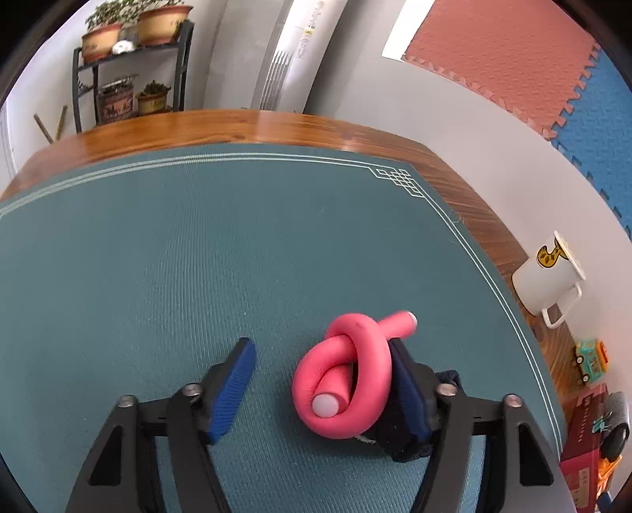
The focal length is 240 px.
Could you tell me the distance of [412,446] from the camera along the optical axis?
0.082 metres

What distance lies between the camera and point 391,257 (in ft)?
0.674

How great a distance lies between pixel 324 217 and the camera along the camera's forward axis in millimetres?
212

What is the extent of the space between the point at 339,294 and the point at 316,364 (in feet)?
0.228

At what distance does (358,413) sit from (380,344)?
3.1 cm

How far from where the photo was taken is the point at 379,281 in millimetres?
184

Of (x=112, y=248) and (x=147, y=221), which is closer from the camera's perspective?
(x=112, y=248)

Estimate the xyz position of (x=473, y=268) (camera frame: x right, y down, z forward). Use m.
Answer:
(0.179, -0.010, 0.243)

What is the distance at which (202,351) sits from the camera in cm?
11.7

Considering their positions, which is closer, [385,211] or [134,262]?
[134,262]

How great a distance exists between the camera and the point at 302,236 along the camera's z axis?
0.190m

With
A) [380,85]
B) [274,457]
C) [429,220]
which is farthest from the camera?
[380,85]

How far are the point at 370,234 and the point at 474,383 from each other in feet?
0.524

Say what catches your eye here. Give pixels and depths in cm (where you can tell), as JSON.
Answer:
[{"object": "pink knotted foam tube", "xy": [348, 375], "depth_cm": 10.1}, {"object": "mug", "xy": [549, 272]}]

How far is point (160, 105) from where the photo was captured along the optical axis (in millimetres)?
781

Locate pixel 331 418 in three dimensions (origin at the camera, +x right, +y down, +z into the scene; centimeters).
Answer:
(0.5, 5.8, 8.8)

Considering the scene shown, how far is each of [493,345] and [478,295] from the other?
0.058 m

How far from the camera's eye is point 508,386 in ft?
0.511
